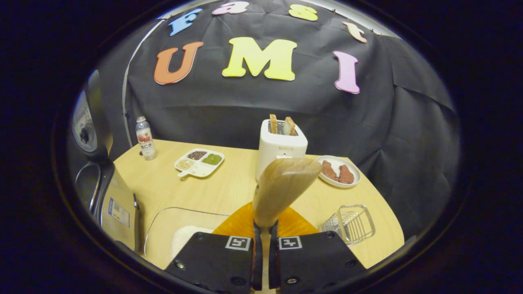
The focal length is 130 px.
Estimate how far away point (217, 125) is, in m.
0.597
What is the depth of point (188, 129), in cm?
59.3
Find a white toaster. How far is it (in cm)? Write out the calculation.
Location: (280, 146)
Endpoints: (258, 149), (304, 154)
Apparent size = sqrt((304 - 258)^2 + (154 - 149)^2) = 46 px
True size: about 11.4 cm
Depth = focal length * true size / apparent size = 130 * 11.4 / 46 = 32.2 cm
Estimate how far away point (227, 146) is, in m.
0.643
